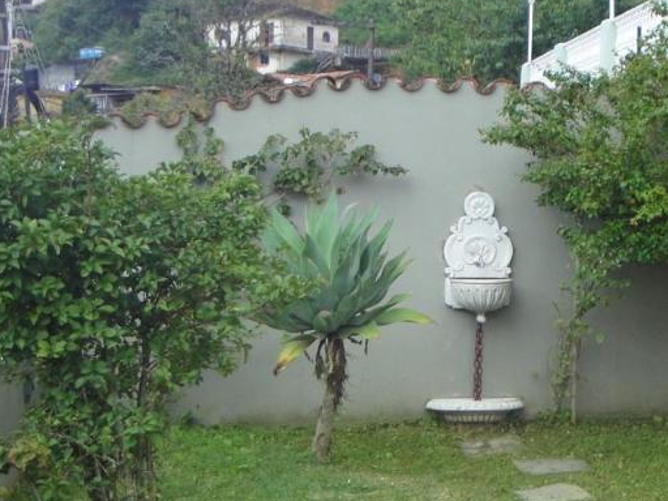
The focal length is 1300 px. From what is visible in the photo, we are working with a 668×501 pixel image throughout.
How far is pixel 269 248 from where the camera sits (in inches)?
331

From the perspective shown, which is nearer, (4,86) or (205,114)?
(205,114)

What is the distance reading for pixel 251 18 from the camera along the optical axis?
48.0m

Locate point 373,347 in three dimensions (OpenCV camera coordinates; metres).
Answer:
(0.29, 0.71, 9.53)

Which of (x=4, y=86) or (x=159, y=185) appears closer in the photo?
(x=159, y=185)

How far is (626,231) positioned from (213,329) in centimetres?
437

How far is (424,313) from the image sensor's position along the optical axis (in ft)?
31.4

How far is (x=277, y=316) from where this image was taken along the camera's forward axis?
777cm

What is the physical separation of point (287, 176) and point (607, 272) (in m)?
2.34

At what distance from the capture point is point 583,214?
9071 millimetres

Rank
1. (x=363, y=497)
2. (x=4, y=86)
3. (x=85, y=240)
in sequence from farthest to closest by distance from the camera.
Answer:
(x=4, y=86) > (x=363, y=497) > (x=85, y=240)

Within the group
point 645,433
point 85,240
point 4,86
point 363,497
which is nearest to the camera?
point 85,240

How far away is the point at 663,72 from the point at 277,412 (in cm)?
367

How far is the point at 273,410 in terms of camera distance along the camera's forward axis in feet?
31.2

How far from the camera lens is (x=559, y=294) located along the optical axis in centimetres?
958

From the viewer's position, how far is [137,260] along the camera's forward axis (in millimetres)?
4698

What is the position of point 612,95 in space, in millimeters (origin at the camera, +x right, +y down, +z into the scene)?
(1852, -1034, 8616)

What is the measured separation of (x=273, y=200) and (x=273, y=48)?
41264 mm

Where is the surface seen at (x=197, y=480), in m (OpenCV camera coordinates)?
(-0.81, 1.37, 7.80)

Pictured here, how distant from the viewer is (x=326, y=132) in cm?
944

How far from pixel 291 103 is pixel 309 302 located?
1.86 m

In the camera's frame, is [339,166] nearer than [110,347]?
No

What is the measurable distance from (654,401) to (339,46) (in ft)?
135
